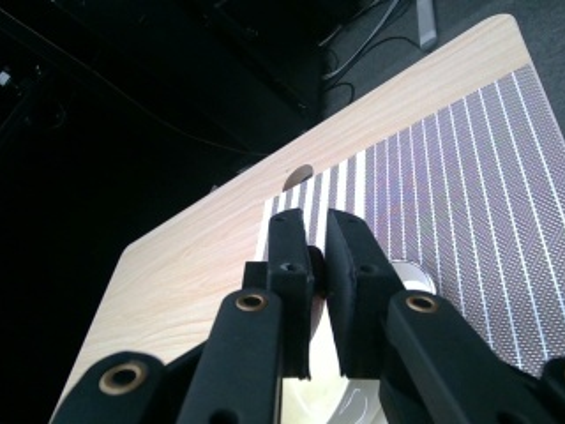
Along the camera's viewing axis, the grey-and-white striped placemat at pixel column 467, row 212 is 27.4 cm out.
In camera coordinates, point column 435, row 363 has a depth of 5.5 cm.
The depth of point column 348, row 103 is 179.3 cm.
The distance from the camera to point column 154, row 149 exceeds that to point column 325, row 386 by 140.1 cm.
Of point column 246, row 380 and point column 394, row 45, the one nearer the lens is point column 246, row 380.
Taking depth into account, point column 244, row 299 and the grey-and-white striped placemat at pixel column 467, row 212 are 24.6 cm apart.
